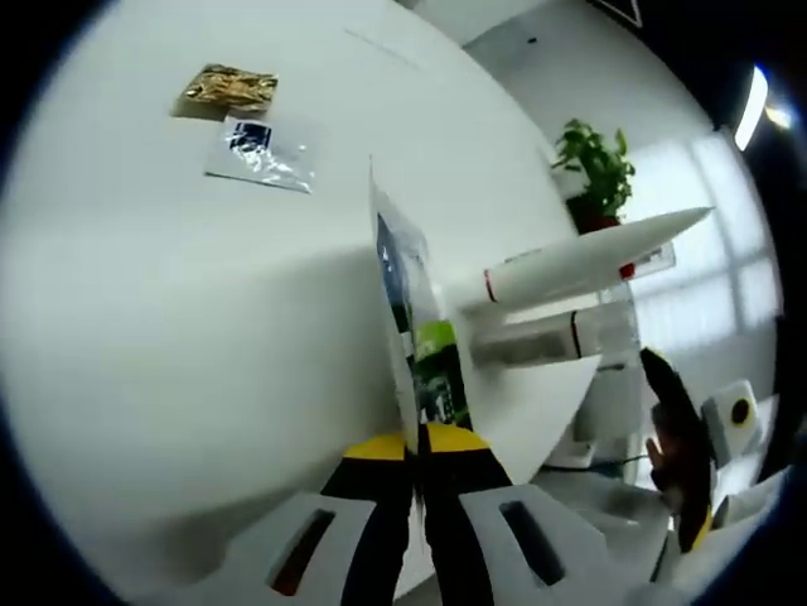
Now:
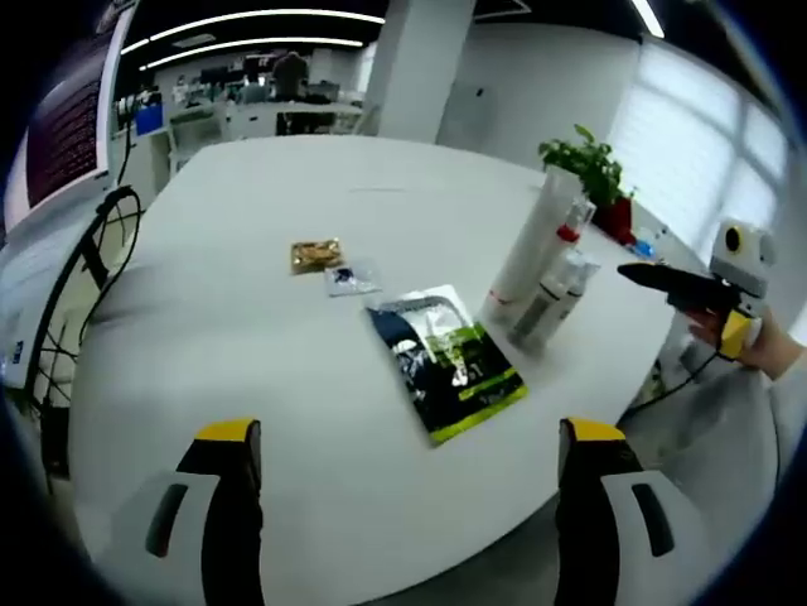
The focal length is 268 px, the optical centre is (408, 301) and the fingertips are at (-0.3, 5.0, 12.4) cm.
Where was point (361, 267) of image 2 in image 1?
[291, 134]
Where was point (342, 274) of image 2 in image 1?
[249, 135]
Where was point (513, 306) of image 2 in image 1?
[500, 308]
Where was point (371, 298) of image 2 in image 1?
[280, 200]
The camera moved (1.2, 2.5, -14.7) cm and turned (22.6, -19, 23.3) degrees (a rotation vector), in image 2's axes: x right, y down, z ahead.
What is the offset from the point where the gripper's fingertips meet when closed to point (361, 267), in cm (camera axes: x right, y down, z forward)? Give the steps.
Match in image 1: (291, 134)
Lens distortion: too large to triangulate
Depth by eye ≈ 32.8 cm
Right of the camera ≈ -5.9 cm
Down from the camera ≈ -4.2 cm
From the fingertips = (right, down, depth) − fingertips = (-5.9, -4.2, 32.8) − (-0.3, 5.0, 12.4) = (-5.6, -9.2, 20.4) cm
Between the fingers? no
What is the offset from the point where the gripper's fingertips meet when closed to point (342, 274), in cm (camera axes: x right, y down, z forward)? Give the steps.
Match in image 1: (249, 135)
Lens distortion: too large to triangulate
Depth by eye ≈ 31.2 cm
Right of the camera ≈ -8.0 cm
Down from the camera ≈ -3.2 cm
From the fingertips = (right, down, depth) − fingertips = (-8.0, -3.2, 31.2) − (-0.3, 5.0, 12.4) = (-7.7, -8.2, 18.8) cm
Between the fingers? no
